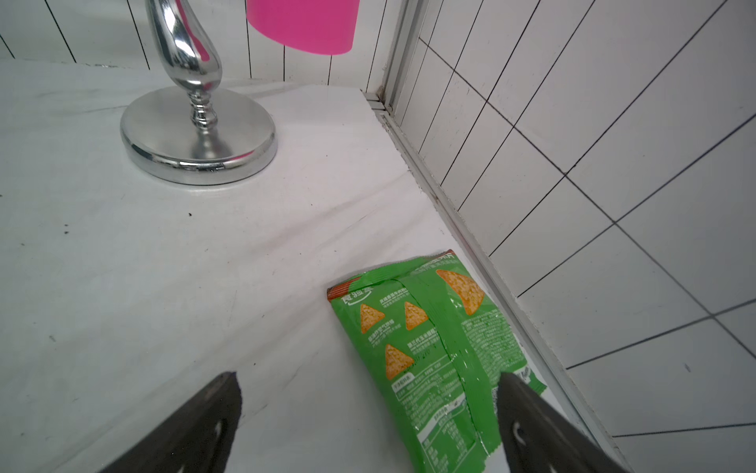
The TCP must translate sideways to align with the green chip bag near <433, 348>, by 0.044 m right.
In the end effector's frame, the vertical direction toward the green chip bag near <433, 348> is down.
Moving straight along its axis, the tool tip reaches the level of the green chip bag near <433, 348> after 0.070 m.
